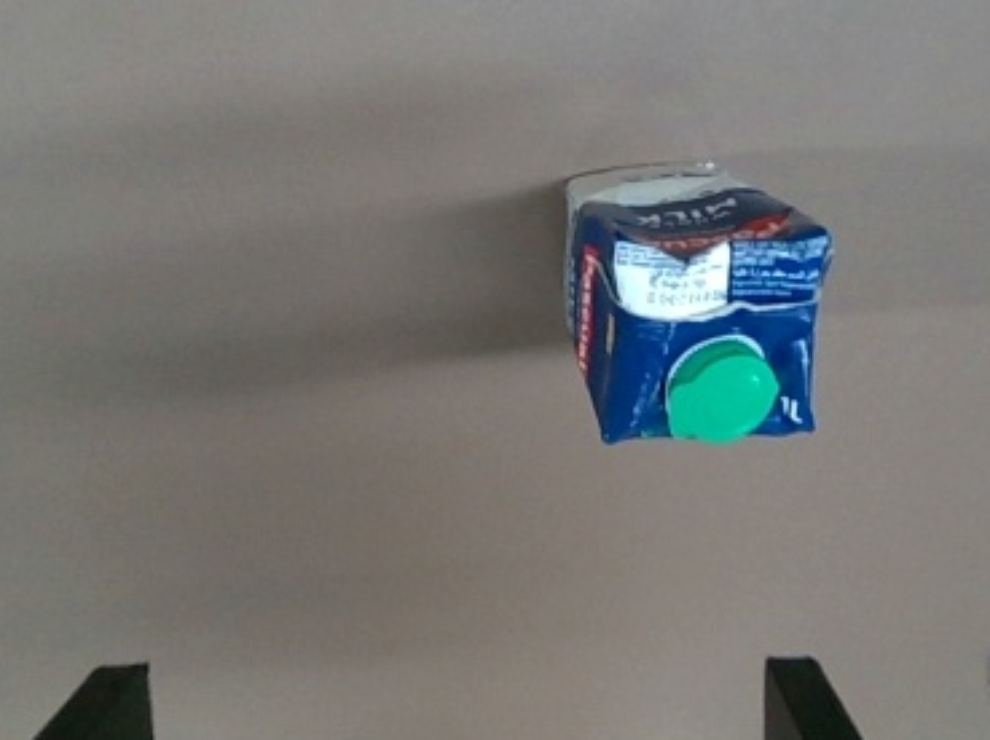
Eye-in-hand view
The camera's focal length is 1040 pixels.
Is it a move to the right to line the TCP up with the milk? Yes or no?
yes

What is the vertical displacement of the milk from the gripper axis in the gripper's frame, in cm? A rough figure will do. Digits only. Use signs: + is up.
3

